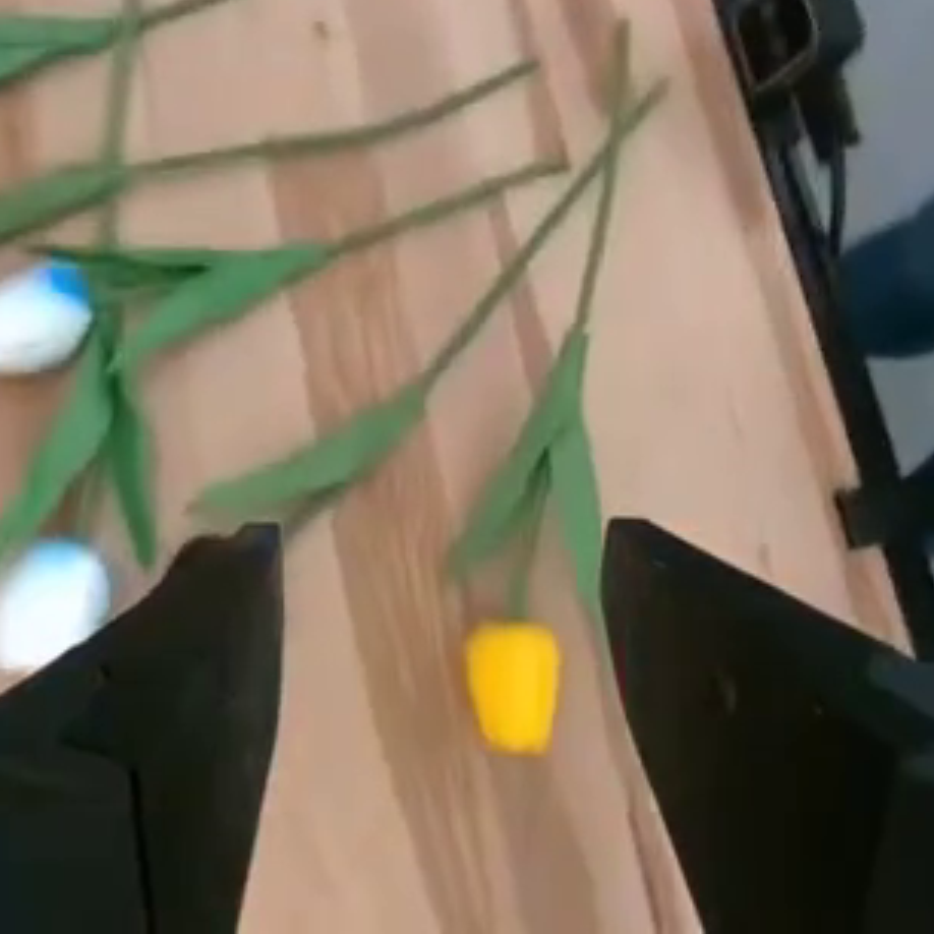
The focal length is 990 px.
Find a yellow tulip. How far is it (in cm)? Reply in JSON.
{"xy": [511, 682], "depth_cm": 33.8}
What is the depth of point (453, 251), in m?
0.410
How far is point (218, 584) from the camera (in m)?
0.088
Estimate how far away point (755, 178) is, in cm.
45.7
